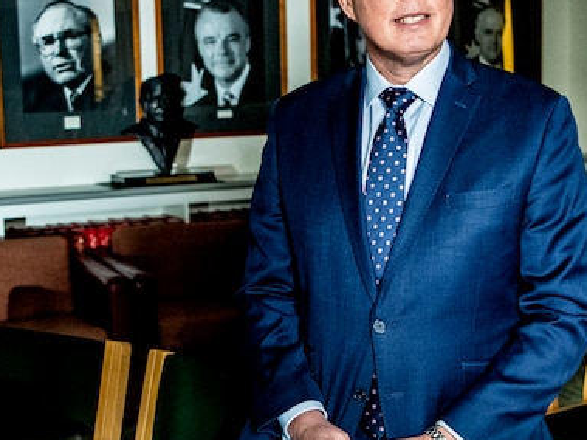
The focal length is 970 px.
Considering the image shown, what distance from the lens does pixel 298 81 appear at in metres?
5.92

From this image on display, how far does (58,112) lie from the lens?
5391 mm

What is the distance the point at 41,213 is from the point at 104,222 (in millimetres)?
493

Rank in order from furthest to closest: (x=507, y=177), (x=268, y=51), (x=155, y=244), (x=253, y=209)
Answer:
1. (x=268, y=51)
2. (x=155, y=244)
3. (x=253, y=209)
4. (x=507, y=177)

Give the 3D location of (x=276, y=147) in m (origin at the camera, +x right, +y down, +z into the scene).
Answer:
(-0.03, -0.15, 2.00)

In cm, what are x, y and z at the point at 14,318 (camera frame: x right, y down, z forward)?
(-133, 47, 464)

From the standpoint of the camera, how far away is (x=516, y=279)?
1803mm

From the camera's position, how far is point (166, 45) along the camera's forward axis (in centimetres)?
558

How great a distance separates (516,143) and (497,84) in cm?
14

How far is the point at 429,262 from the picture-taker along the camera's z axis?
5.67ft

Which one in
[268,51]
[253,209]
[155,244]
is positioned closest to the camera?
[253,209]

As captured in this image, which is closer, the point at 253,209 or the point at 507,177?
the point at 507,177

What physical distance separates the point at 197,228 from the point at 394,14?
3.36m

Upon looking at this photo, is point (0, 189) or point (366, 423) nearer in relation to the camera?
point (366, 423)

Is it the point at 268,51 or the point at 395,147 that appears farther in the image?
the point at 268,51

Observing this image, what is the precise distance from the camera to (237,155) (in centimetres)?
585

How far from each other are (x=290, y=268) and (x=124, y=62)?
376cm

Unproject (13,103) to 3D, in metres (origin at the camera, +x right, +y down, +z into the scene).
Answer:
(-1.53, -0.64, 5.29)

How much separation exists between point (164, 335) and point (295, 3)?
245 centimetres

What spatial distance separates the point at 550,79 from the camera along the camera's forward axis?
6802mm

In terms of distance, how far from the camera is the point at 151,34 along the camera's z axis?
554cm

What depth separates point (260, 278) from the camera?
200cm

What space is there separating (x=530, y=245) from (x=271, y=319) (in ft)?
1.79
